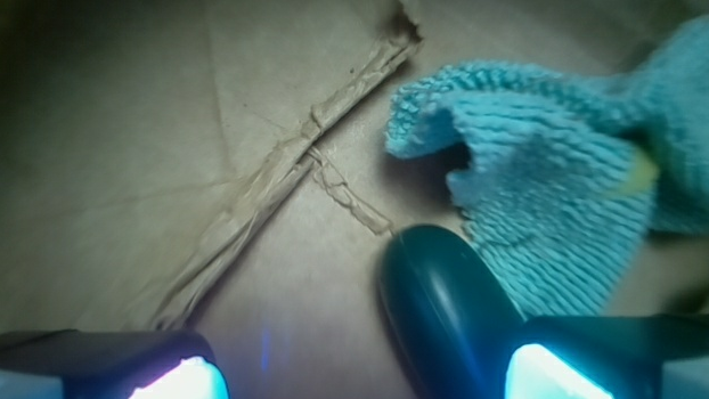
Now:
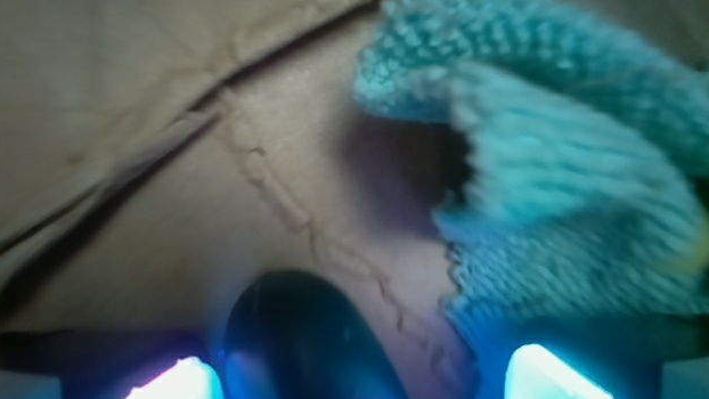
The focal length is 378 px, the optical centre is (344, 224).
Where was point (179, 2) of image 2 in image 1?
[271, 100]
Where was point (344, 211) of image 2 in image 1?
[411, 212]
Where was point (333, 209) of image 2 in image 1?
[403, 212]
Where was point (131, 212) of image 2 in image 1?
[267, 243]
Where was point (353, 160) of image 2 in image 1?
[408, 176]
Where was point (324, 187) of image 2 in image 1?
[393, 199]
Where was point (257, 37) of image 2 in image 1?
[328, 110]
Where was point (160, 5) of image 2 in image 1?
[259, 104]
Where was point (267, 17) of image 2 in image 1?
[331, 97]
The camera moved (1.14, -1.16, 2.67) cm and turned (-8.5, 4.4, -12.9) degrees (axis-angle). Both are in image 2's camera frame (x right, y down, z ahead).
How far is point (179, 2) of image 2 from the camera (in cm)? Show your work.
Match in image 1: (271, 100)
Lens distortion: too large to triangulate
Depth by eye ≈ 6.0 cm
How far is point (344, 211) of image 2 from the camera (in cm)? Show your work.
Match in image 1: (411, 212)
Lens distortion: small
Without the rotation = (411, 212) rotated by (8.5, -4.4, 12.9) degrees = (390, 168)
Parallax in x = 390 - 344 = 46 px
Pixels from centre = 390 - 344 = 46 px
Depth = (focal length * move right - pixels from centre * move ahead) / parallax = (378 * 1.14 - 46 * 2.67) / 46 = (430.92 - 122.82) / 46 = 308.1 / 46 = 6.7 cm
